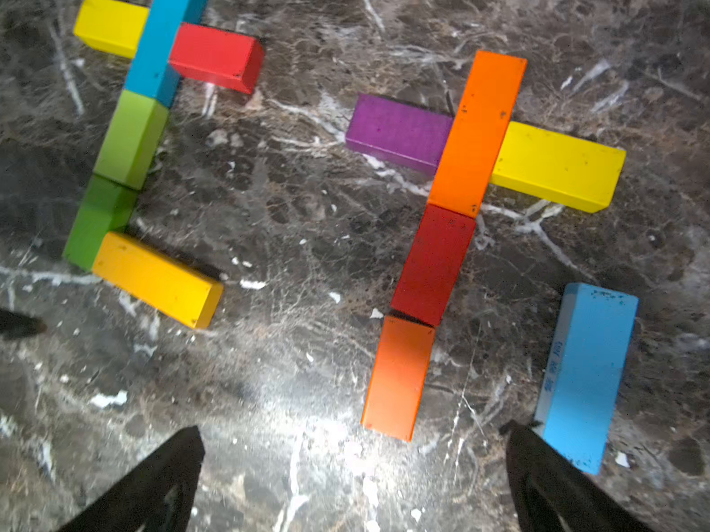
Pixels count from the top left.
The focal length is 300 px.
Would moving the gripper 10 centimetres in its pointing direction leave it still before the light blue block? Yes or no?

No.

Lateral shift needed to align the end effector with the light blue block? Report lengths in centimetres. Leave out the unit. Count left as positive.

-12.2

